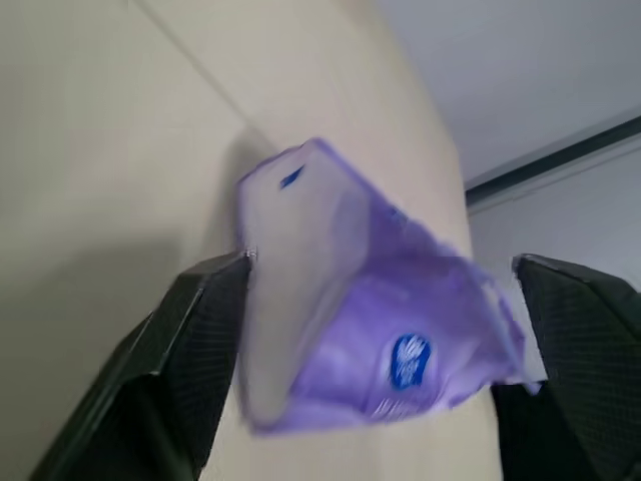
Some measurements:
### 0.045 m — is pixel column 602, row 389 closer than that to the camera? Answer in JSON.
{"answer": false}

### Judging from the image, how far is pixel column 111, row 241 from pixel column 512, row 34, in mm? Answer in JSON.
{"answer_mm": 945}

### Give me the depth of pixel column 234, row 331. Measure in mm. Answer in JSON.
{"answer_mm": 85}

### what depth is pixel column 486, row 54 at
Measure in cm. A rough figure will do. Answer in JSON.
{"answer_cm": 83}

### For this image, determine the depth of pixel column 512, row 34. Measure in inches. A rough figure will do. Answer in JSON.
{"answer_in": 32}

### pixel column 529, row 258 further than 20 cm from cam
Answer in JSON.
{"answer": false}

